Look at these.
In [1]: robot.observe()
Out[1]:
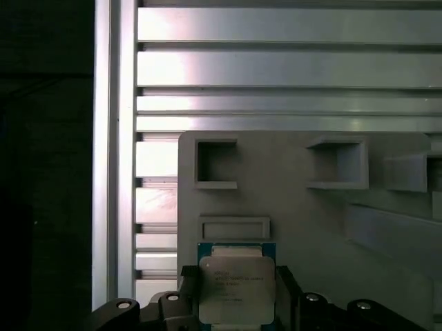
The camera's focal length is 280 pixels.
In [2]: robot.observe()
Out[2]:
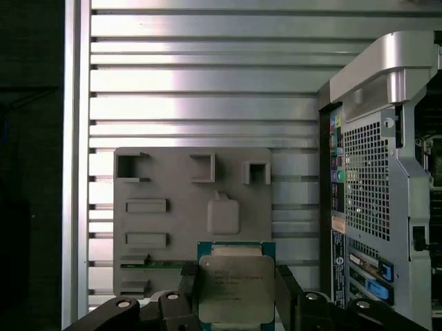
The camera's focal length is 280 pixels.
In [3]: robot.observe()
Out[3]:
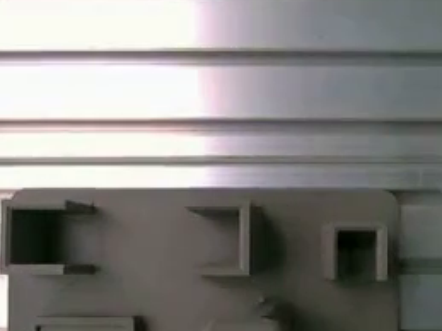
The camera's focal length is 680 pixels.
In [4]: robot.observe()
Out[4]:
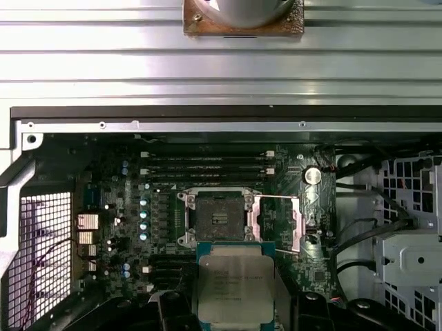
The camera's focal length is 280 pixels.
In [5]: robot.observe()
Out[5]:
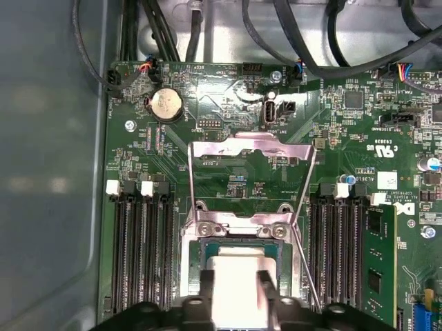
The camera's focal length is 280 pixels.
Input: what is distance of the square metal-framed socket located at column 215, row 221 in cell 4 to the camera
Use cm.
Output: Approximately 33.2 cm.
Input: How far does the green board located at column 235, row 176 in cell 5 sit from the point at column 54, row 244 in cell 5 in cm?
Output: Approximately 10.6 cm.
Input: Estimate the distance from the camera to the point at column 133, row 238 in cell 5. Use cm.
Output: Approximately 17.3 cm.
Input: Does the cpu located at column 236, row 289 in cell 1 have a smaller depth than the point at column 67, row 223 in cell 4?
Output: Yes.
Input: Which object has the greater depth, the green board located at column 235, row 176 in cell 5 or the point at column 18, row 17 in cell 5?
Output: The green board located at column 235, row 176 in cell 5.
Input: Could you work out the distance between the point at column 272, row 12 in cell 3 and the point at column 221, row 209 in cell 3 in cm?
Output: Approximately 12.5 cm.
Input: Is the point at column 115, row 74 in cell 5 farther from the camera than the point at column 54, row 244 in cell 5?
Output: Yes.
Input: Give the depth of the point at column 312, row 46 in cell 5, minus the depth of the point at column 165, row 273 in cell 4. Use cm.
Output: -13.3 cm.
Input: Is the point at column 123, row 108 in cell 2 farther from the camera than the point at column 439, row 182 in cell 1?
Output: Yes.
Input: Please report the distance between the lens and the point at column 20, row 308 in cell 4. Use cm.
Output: Approximately 21.0 cm.
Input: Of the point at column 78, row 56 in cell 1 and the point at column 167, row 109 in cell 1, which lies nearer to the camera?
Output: The point at column 167, row 109 in cell 1.
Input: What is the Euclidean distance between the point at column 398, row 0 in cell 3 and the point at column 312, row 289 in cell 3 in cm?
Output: Approximately 17.3 cm.
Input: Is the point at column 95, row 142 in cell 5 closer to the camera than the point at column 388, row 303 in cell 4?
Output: Yes.
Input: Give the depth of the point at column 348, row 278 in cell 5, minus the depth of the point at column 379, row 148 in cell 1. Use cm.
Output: -6.5 cm.
